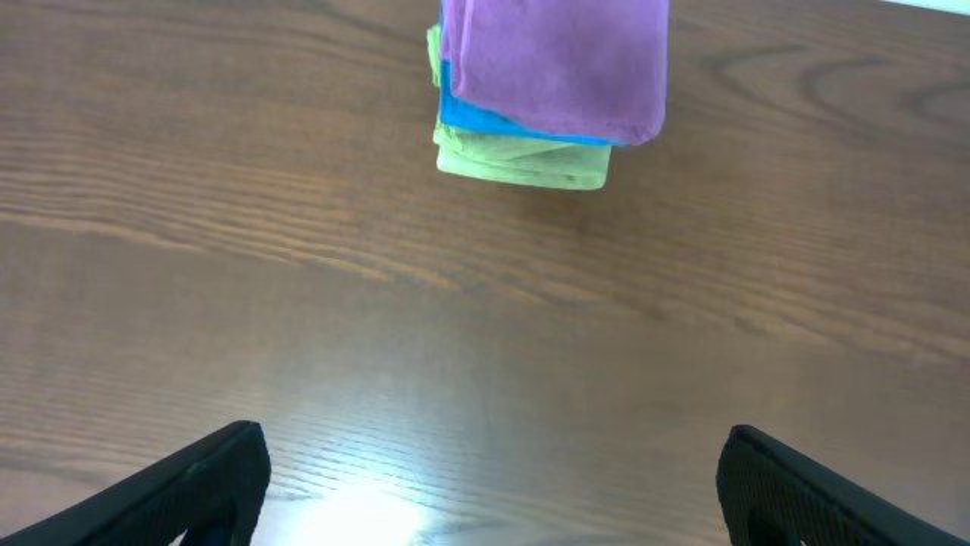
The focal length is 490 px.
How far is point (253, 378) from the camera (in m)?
0.405
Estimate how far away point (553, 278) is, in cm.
42.9
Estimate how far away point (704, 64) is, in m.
0.467
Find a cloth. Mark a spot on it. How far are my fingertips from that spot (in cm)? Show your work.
Where the fingertips would meet: pixel (484, 448), depth ≈ 9.5 cm
Cloth: pixel (561, 59), depth ≈ 32.5 cm
Ahead = object depth - fingertip depth = 32.5 - 9.5 = 23.0 cm
Right of the fingertips ≈ 4.9 cm
Down from the fingertips ≈ -17.6 cm
Distance = sqrt(ahead^2 + right^2 + down^2) = sqrt(23.0^2 + 4.9^2 + (-17.6)^2) = 29.4 cm
